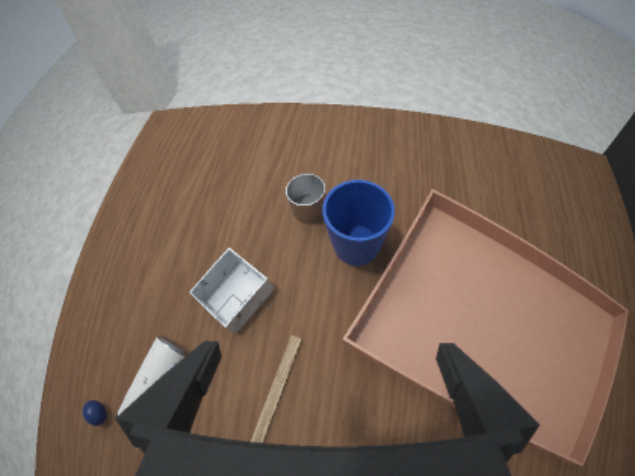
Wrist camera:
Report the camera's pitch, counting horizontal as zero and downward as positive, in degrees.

62

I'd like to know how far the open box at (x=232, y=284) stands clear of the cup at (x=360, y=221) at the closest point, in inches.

3.7

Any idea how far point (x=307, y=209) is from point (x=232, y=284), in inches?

5.9

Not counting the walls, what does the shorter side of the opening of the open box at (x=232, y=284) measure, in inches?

2.7

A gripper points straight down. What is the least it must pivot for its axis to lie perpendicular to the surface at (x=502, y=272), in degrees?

0

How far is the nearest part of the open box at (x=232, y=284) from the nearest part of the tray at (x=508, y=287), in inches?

4.7

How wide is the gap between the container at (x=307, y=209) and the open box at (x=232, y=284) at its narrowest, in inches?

3.9

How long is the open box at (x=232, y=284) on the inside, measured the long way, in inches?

3.1

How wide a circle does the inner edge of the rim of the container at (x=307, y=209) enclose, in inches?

2.1

